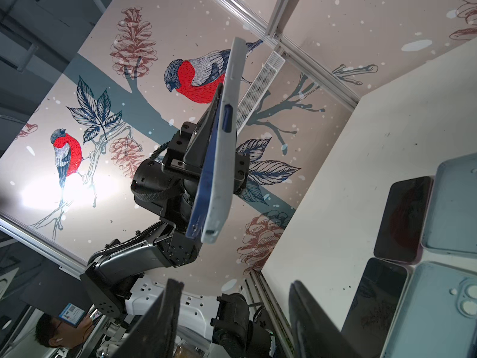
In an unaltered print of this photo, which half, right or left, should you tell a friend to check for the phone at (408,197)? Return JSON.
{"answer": "right"}
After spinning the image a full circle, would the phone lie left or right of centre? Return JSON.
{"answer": "right"}
